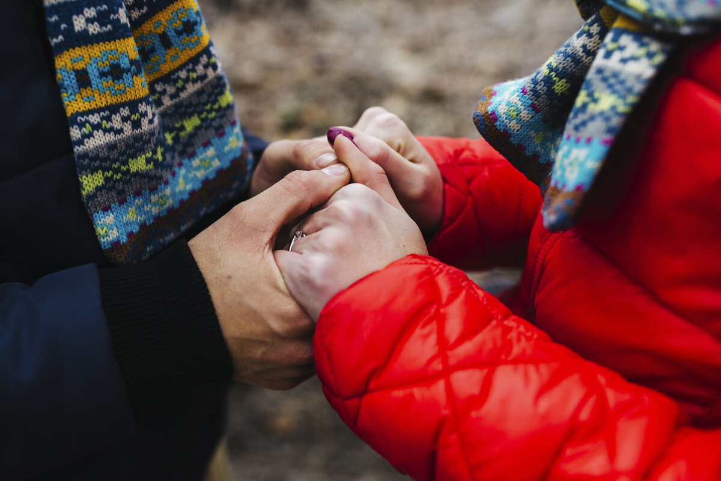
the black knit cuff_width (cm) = 9
